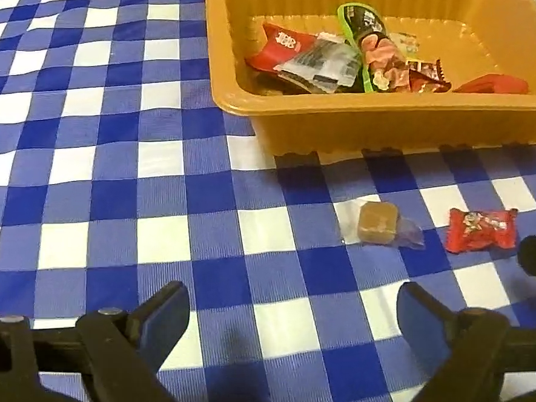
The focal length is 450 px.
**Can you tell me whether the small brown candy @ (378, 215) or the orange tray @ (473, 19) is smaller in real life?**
small brown candy

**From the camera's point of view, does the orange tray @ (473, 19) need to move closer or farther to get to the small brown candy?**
closer

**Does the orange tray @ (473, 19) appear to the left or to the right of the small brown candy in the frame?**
right

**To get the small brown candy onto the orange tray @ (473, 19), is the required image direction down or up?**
up

